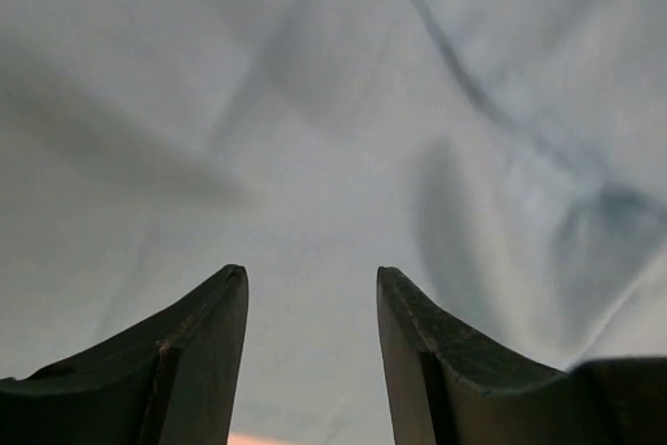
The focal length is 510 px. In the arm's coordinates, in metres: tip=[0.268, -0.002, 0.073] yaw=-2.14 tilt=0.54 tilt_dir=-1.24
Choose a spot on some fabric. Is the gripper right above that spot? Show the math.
Fabric: pixel (460, 94)
Where the gripper would land: (263, 196)
Error right in the picture ≈ 0.083 m
Error up in the picture ≈ 0.034 m
Picture right, in the arm's axes = (cos(yaw), sin(yaw)) = (cos(-2.14), sin(-2.14)) = (-0.539, -0.842)
Picture up, in the arm's axes = (-sin(yaw), cos(yaw)) = (0.842, -0.539)
Move = error right · picture right + error up · picture up = 0.083 · (-0.539, -0.842) + 0.034 · (0.842, -0.539) = (-0.016, -0.088) m
Goal = tip + move = (0.268, -0.002) + (-0.016, -0.088) = (0.252, -0.090) m
Distance to move = √((-0.016)² + (-0.088)²) = 0.089 m
Lined up (within 0.02 m)? 0.089 ≥ 0.02, so no
